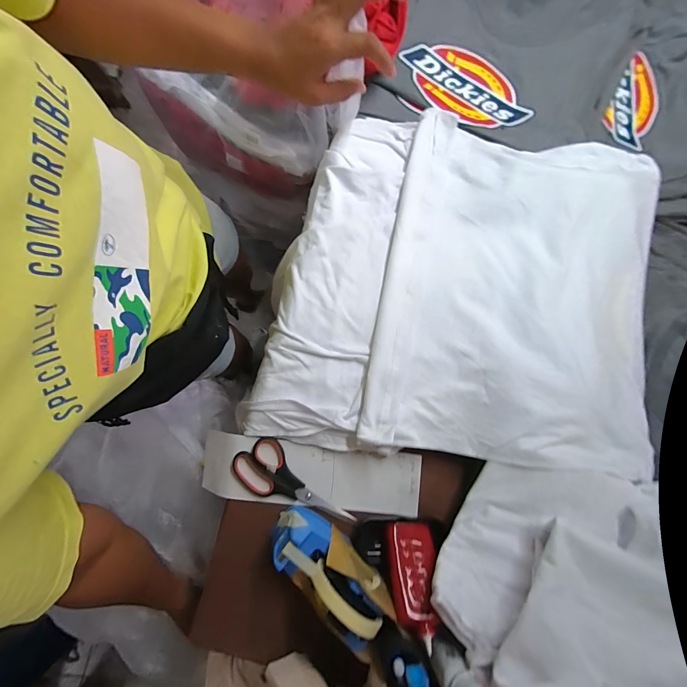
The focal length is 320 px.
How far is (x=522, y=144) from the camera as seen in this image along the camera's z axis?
503 mm

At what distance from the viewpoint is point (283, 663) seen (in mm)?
367

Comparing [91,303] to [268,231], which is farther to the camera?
[268,231]

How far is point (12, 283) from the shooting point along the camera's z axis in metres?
0.161

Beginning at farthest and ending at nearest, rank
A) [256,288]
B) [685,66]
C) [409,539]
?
[256,288]
[685,66]
[409,539]

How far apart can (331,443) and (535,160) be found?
1.663 feet

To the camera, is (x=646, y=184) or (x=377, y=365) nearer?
(x=377, y=365)

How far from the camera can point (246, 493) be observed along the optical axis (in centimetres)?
41.8

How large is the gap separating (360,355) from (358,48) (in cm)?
32.0

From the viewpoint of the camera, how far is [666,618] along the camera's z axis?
31.8 cm

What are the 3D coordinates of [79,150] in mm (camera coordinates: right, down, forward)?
(-149, -109, 177)

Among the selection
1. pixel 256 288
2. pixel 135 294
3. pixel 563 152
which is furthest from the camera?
pixel 256 288

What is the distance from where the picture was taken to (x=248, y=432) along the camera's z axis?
430 millimetres

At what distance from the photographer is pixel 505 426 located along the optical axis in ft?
1.321

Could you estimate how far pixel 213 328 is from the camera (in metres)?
0.409

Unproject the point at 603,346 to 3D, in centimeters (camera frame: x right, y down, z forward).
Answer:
(34.6, 0.4, 43.1)

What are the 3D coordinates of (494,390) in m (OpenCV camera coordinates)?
(0.193, 0.060, 0.412)

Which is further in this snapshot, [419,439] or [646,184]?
[646,184]

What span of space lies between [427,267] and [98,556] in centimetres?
51.3

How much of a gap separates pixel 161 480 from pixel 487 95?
856 mm

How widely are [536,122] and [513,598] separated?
67.3cm

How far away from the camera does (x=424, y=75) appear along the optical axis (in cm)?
53.2

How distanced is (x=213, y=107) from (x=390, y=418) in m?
0.571
